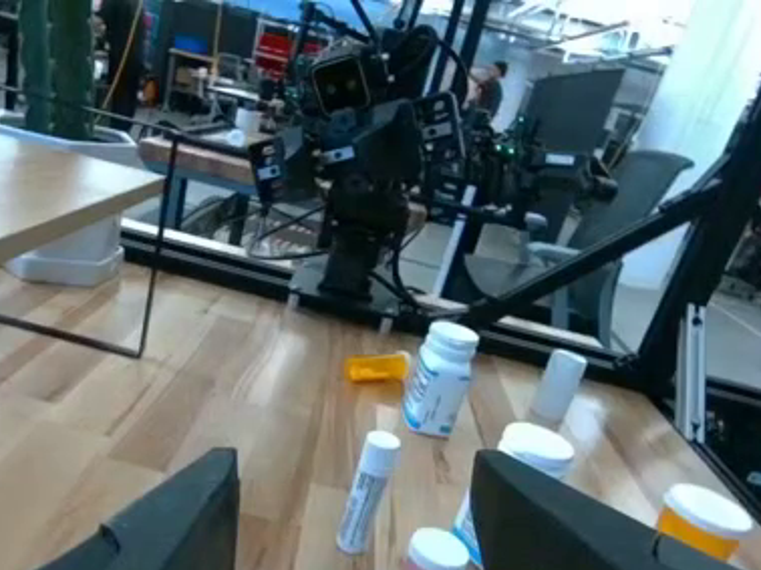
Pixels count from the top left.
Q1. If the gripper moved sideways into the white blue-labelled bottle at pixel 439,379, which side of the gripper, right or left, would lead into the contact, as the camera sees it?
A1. Right

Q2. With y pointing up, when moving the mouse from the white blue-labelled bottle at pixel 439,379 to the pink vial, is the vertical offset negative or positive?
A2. Negative

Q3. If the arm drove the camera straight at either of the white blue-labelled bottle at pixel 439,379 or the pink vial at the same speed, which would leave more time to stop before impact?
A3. The white blue-labelled bottle

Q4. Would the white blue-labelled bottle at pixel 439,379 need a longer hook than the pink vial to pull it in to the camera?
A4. Yes

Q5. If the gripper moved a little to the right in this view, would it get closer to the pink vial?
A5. Yes

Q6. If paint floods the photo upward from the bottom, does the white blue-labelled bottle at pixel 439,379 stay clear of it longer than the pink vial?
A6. Yes

